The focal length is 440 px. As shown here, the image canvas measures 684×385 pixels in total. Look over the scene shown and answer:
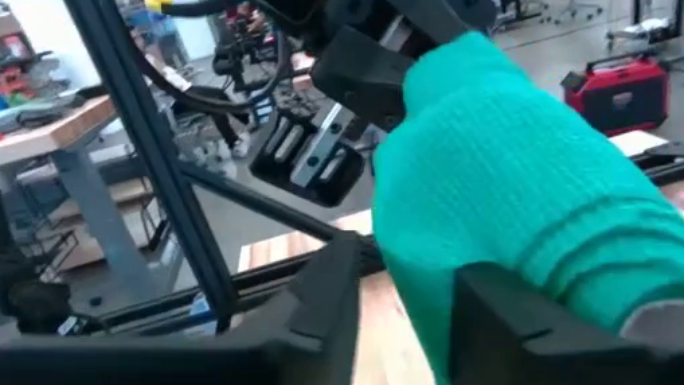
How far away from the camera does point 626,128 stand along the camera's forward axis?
94.17 inches

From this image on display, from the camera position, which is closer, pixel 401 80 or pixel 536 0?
pixel 401 80

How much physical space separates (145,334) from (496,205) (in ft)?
2.084

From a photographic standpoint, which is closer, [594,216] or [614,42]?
[594,216]

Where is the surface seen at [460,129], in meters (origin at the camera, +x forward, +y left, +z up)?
(0.098, -0.027, 0.014)

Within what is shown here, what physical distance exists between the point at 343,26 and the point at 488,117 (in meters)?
0.115

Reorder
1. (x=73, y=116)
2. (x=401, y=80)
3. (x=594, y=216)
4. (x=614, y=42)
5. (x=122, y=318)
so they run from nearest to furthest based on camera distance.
(x=594, y=216) → (x=401, y=80) → (x=122, y=318) → (x=73, y=116) → (x=614, y=42)

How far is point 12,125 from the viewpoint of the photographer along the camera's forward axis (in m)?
1.188

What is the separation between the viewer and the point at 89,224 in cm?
125.1

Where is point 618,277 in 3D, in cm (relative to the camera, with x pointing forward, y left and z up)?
(7.3, -4.8, -1.5)

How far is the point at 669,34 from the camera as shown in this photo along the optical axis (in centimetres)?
336.0

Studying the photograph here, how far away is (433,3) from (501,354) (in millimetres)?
150

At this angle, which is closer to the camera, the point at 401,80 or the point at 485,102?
the point at 485,102

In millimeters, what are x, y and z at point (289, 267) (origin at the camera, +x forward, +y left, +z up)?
(656, 78, -110)

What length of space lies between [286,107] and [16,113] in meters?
1.321

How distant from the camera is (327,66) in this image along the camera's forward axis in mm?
192

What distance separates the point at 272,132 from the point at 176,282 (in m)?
1.485

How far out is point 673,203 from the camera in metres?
0.579

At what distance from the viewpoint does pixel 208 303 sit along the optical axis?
23.83 inches

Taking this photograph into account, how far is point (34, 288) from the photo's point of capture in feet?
1.886

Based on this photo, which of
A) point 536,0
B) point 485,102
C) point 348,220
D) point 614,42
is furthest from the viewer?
point 536,0

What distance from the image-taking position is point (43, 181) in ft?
5.489

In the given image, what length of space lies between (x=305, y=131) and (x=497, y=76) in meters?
0.127
